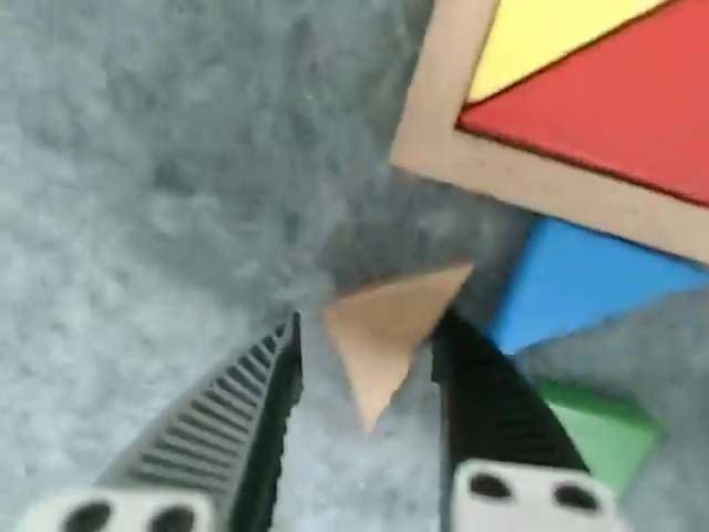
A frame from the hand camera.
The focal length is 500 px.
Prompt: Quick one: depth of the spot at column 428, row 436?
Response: 5.8 in from the camera.

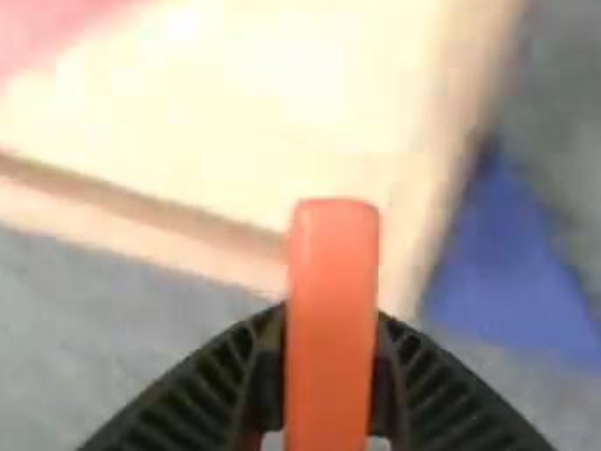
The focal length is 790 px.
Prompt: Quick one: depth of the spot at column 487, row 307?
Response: 7.0 in from the camera.

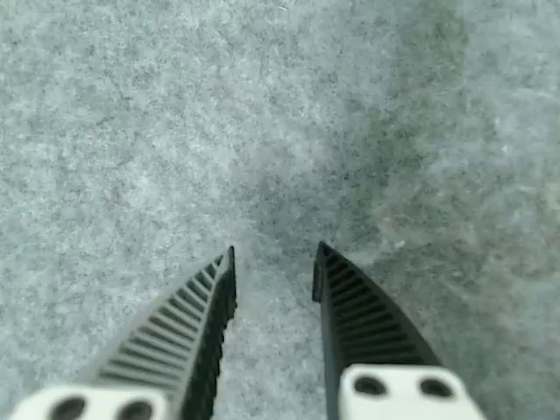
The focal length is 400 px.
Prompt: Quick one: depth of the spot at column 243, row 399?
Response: 5.6 in from the camera.

